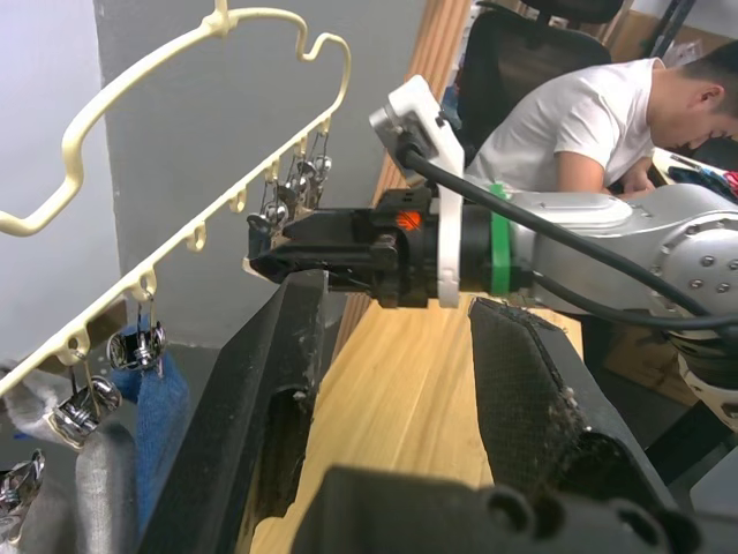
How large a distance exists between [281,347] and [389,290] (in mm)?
158

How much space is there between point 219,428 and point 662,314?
0.225m

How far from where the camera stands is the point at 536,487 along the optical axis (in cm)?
6.7

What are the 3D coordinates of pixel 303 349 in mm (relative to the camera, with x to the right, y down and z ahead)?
(-10, 11, 72)

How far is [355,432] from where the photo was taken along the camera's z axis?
0.418 m

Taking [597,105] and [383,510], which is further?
[597,105]

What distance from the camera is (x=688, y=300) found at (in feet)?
0.660

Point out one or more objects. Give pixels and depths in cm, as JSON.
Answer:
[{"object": "white shirt", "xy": [578, 114], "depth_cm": 90.4}]

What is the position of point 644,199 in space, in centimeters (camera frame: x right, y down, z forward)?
(13.8, -4.0, 22.8)

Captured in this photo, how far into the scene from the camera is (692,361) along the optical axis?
23.5 cm

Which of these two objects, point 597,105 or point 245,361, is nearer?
point 245,361

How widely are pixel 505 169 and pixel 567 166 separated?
0.435ft

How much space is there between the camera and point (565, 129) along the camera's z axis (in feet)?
2.992

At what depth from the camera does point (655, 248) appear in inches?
8.07

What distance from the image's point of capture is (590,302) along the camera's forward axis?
0.693ft

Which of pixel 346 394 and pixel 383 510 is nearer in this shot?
pixel 383 510

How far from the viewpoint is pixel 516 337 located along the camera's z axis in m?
0.083

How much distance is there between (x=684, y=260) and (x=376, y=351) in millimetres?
345
